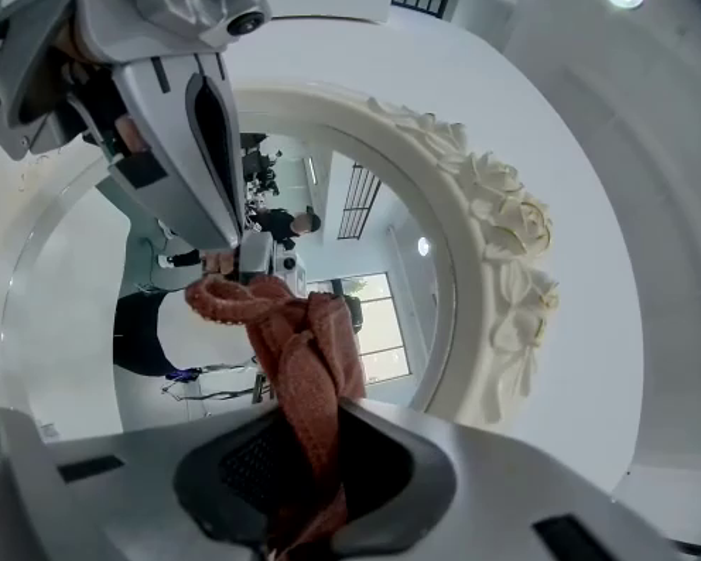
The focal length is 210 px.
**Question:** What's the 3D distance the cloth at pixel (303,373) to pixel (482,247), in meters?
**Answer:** About 0.146 m

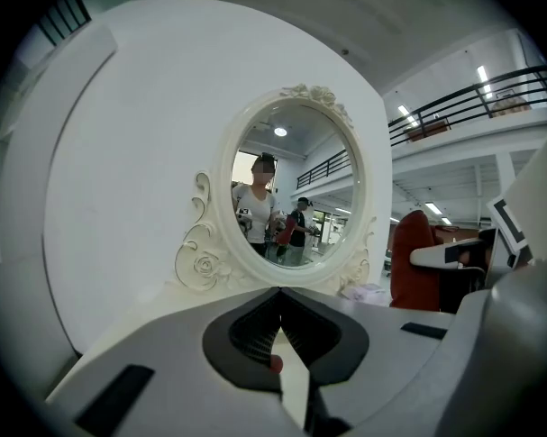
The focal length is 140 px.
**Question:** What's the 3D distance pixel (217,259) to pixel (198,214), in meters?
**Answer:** About 0.119 m

